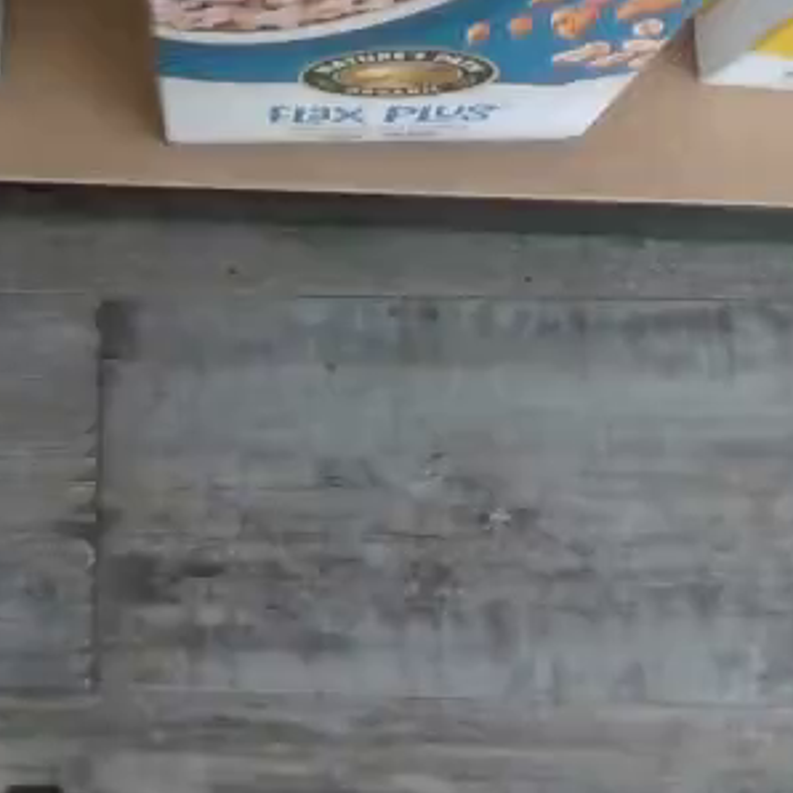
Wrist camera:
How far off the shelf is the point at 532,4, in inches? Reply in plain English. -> Its height is 5.0 in.
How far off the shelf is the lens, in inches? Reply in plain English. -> It's 18.8 in up.
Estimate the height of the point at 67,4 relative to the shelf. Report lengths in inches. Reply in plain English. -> It's 0.0 in up.
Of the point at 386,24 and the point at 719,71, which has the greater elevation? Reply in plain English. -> The point at 386,24 is higher.
